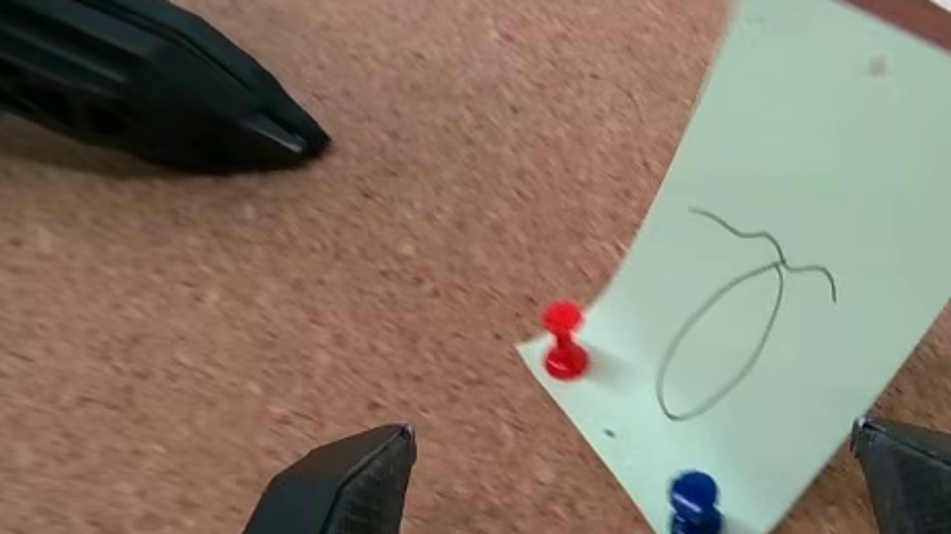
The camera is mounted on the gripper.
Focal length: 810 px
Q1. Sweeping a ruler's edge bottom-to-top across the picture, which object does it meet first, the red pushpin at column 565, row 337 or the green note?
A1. the red pushpin

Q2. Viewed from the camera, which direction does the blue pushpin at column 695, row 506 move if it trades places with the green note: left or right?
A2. right

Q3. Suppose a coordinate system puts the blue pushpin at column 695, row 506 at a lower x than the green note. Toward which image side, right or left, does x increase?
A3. right

